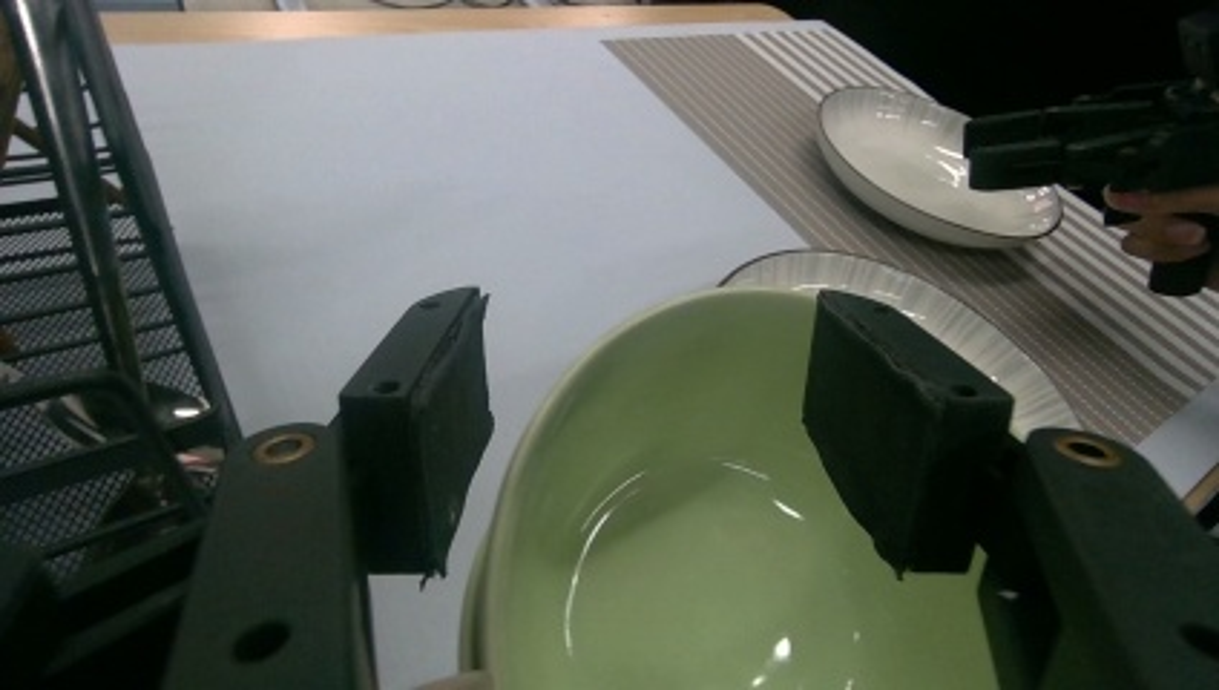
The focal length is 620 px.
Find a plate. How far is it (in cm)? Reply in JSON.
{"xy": [889, 136], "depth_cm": 49.5}
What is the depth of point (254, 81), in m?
0.37
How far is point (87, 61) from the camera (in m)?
0.13
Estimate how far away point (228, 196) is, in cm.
30.3
